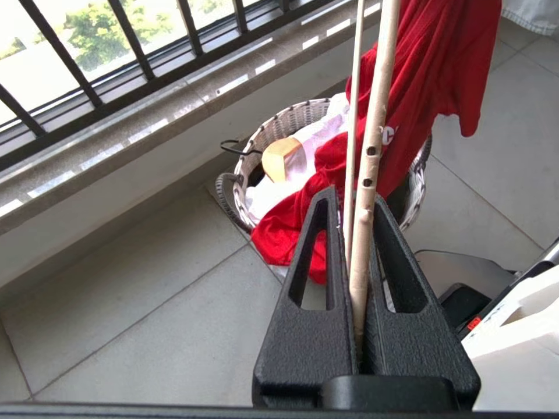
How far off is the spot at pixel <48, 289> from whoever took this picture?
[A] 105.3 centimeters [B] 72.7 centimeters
[A] 105.3 centimeters
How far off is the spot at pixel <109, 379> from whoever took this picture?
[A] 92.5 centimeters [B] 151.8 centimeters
[A] 92.5 centimeters
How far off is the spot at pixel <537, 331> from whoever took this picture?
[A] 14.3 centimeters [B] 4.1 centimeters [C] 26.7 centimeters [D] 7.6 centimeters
[C] 26.7 centimeters
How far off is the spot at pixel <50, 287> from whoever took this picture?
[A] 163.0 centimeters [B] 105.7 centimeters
[B] 105.7 centimeters
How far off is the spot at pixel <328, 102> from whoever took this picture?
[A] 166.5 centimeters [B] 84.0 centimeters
[B] 84.0 centimeters
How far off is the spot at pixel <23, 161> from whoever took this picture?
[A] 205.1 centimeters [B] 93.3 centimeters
[B] 93.3 centimeters
